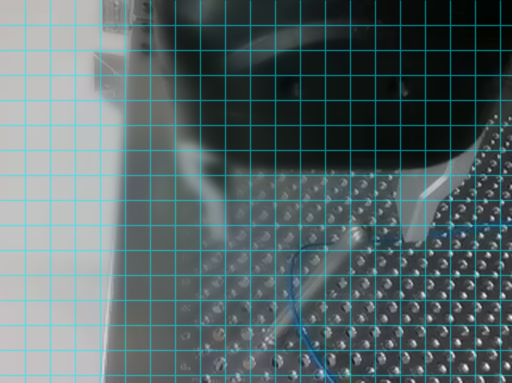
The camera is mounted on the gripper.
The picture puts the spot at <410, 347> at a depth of 37.0 cm.
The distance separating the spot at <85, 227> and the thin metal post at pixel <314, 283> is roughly 20.3 cm.
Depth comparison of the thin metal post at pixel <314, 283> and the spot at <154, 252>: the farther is the spot at <154, 252>.
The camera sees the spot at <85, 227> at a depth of 38.4 cm.
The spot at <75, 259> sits 36.2 cm from the camera.
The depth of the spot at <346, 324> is 36.5 cm.
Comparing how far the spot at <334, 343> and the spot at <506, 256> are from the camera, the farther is the spot at <506, 256>.
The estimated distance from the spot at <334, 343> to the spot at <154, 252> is 14.9 cm.
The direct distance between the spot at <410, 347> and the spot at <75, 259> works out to 26.2 cm.
